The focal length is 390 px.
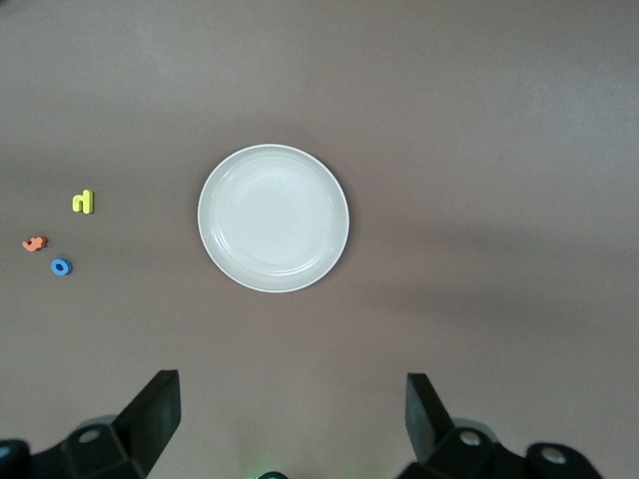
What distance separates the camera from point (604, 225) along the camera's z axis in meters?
0.511

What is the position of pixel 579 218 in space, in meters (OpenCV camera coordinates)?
(0.343, -0.031, 0.510)

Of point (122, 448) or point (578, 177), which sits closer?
point (122, 448)

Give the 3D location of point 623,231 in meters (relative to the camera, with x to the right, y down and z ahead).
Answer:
(0.404, -0.014, 0.513)

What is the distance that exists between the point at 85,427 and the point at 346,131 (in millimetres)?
441

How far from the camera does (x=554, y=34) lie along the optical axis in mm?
453

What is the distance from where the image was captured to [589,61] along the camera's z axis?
0.459 metres

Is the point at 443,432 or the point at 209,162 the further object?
the point at 209,162

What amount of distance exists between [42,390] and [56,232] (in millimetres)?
280

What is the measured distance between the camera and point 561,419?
595 millimetres

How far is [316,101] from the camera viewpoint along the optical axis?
48.5cm

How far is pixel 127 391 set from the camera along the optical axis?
2.034 ft

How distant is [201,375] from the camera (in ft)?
1.982

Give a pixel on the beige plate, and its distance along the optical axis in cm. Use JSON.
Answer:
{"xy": [273, 219], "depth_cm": 52.6}

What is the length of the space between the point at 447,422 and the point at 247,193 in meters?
0.440

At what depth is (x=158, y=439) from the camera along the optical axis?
12.9 centimetres

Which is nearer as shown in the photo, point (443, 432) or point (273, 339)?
point (443, 432)

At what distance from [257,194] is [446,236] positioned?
26.2cm
